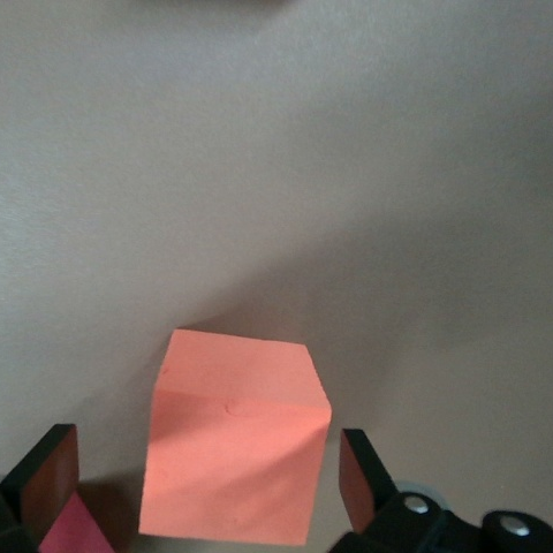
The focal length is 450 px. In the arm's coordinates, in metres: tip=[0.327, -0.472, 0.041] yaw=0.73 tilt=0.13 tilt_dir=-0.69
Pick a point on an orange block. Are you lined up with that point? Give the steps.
Orange block: at (234, 451)
Spot straight below the gripper: (209, 450)
Offset right in the image ≈ 0.009 m
Offset up in the image ≈ 0.008 m
Image right, in the arm's axes = (cos(yaw), sin(yaw)) = (cos(0.73), sin(0.73)) = (0.745, 0.667)
Image up, in the arm's axes = (-sin(yaw), cos(yaw)) = (-0.667, 0.745)
Move = offset right × image right + offset up × image up = 0.009 × (0.745, 0.667) + 0.008 × (-0.667, 0.745) = (0.001, 0.012) m
Goal = tip + move = (0.327, -0.472) + (0.001, 0.012) = (0.328, -0.460) m
Length of the move = √(0.001² + 0.012²) = 0.012 m
Lined up (within 0.02 m)? 0.012 < 0.02, so yes
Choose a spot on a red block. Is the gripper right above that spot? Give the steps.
Red block: at (73, 531)
Spot straight below the gripper: (209, 450)
Offset right in the image ≈ -0.068 m
Offset up in the image ≈ -0.063 m
Image right, in the arm's axes = (cos(yaw), sin(yaw)) = (cos(0.73), sin(0.73)) = (0.745, 0.667)
Image up, in the arm's axes = (-sin(yaw), cos(yaw)) = (-0.667, 0.745)
Move = offset right × image right + offset up × image up = -0.068 × (0.745, 0.667) + (-0.063) × (-0.667, 0.745) = (-0.009, -0.092) m
Goal = tip + move = (0.327, -0.472) + (-0.009, -0.092) = (0.318, -0.564) m
Length of the move = √((-0.009)² + (-0.092)²) = 0.092 m
Lined up (within 0.02 m)? 0.092 ≥ 0.02, so no
